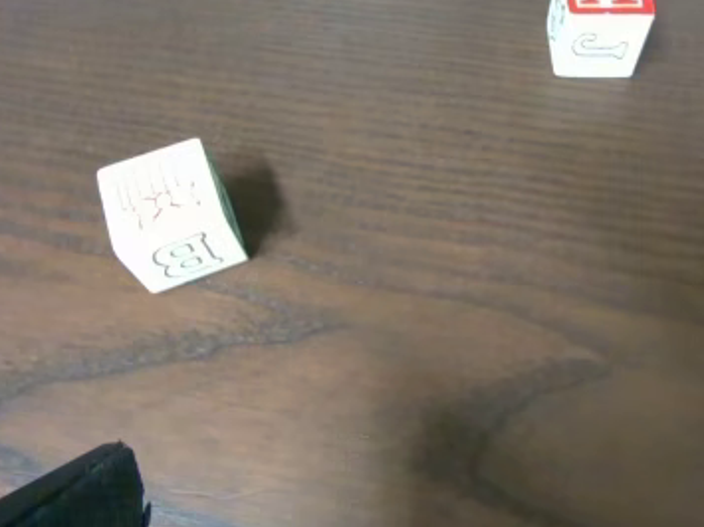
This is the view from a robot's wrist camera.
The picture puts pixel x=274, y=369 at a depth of 194 mm.
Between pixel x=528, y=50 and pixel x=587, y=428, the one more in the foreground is pixel x=587, y=428.
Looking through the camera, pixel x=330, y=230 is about 212 mm away.
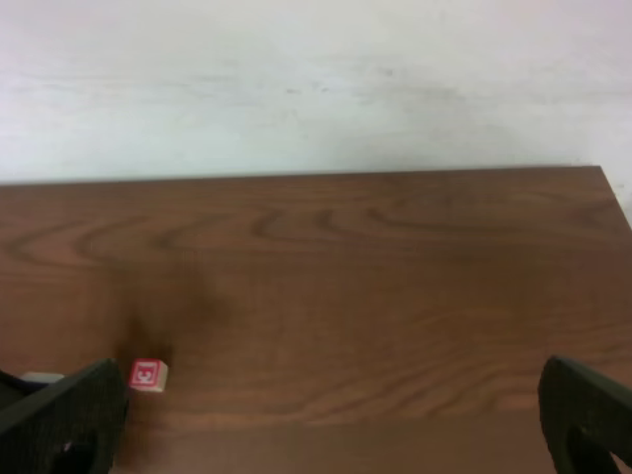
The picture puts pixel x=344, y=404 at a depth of 496 mm.
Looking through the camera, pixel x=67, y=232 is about 599 mm away.
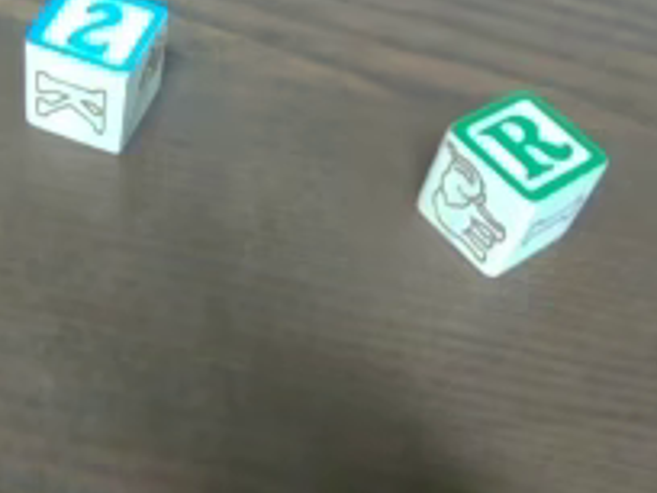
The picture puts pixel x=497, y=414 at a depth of 254 mm.
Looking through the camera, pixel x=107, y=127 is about 268 mm away.
